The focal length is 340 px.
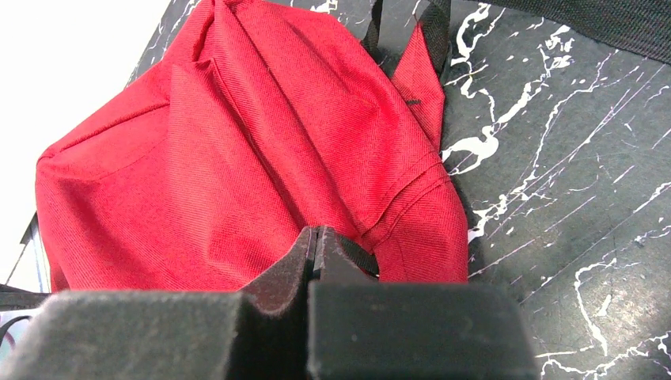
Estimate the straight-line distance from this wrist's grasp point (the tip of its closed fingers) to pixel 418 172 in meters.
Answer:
0.07

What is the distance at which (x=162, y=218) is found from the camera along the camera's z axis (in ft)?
0.78

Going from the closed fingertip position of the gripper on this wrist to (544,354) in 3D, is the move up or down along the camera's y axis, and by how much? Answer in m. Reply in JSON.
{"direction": "down", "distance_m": 0.062}

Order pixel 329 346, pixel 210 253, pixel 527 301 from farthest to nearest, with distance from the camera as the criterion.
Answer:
pixel 210 253
pixel 527 301
pixel 329 346

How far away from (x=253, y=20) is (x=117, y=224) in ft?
0.58

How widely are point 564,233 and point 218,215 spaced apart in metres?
0.19

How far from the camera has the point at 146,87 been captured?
28.4cm

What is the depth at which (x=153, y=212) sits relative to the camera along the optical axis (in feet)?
0.80

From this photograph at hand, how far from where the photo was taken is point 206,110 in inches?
8.43

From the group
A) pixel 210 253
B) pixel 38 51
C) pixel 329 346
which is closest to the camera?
pixel 329 346

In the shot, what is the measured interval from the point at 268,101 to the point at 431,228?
12.1cm

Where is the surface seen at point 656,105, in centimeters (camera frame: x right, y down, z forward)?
(15.0, -4.1, 15.9)

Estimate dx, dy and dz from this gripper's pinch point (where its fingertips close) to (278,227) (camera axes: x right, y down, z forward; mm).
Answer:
(-24, 2, 44)

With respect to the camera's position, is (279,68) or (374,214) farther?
(279,68)

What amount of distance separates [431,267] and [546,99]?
0.361 ft

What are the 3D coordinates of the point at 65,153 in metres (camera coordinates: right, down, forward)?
(-0.216, -0.032, 0.270)

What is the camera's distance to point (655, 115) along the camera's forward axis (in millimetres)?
158

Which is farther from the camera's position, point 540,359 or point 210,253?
point 210,253

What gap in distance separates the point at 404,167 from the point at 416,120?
1.48 inches

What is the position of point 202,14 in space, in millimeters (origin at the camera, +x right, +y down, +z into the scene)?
(-90, -121, 229)

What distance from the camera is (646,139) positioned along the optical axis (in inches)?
6.25

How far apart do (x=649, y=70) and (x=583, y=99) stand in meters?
0.03

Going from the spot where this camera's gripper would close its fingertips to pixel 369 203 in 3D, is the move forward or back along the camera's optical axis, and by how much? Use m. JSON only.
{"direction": "forward", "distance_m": 0.046}

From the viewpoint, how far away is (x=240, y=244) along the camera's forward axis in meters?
0.20

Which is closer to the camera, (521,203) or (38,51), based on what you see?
(521,203)

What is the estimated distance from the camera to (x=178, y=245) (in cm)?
22.5

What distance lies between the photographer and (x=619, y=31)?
17.0cm
